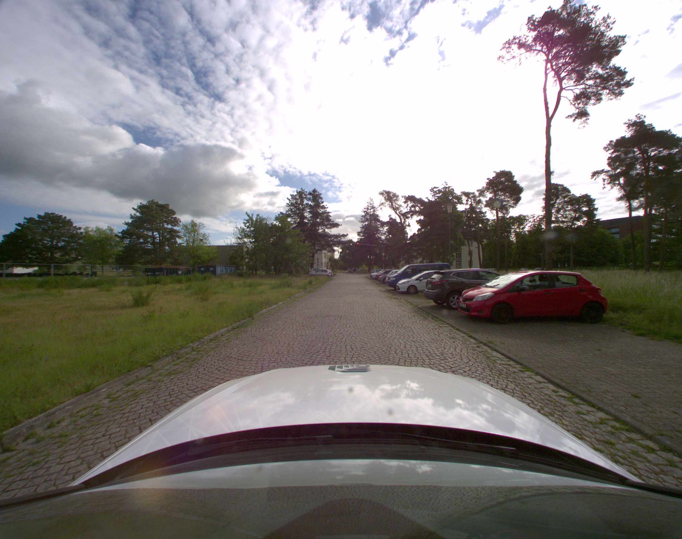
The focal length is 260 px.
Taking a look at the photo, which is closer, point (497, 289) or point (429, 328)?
point (429, 328)

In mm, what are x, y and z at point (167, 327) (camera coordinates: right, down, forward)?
(-4633, 1521, 6629)

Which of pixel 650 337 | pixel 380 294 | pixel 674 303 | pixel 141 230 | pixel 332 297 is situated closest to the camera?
pixel 650 337

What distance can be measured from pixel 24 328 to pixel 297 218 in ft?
174

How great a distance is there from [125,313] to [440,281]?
11.5m

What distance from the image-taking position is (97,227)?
218 feet

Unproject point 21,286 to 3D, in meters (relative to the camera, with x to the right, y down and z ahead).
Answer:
(-23.40, 1.34, 18.41)

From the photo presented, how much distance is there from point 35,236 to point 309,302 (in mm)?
88065

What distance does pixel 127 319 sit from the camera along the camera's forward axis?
7.68m

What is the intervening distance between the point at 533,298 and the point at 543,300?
28cm

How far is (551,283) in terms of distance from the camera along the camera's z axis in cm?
866

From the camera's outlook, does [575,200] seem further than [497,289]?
Yes

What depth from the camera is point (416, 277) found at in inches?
650

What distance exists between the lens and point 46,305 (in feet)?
36.7

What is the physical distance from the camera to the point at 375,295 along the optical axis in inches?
619

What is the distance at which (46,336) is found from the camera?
5544 mm

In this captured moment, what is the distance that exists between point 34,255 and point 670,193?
402 feet

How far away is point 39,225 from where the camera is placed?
64494 mm

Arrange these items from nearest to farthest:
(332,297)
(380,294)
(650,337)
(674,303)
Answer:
(650,337) < (674,303) < (332,297) < (380,294)

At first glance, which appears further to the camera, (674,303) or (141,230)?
(141,230)

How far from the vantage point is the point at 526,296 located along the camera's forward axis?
7309 millimetres

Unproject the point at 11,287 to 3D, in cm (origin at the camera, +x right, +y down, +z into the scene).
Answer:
(-2292, 128, 1752)

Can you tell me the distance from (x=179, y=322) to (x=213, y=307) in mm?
3026
